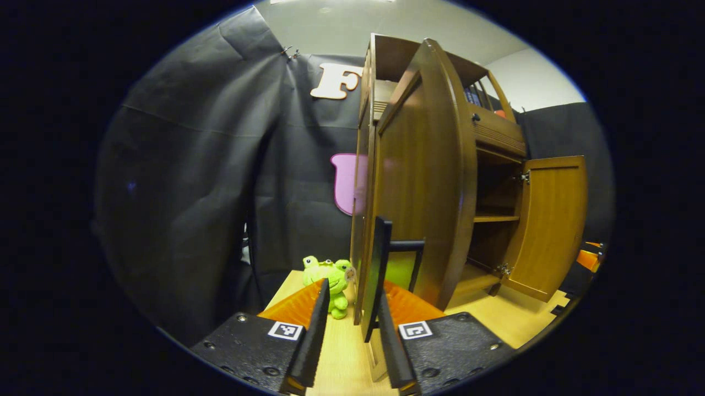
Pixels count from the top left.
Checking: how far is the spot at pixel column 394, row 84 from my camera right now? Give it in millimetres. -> About 324 millimetres.
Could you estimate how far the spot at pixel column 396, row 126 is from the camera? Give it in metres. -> Looks like 0.257 metres.
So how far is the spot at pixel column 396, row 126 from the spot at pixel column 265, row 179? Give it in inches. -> Roughly 20.3 inches in a straight line.
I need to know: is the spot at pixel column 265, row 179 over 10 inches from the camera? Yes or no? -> Yes.
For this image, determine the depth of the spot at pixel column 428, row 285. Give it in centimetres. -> The spot at pixel column 428, row 285 sits about 13.1 centimetres away.
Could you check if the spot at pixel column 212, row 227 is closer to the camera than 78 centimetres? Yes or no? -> Yes.
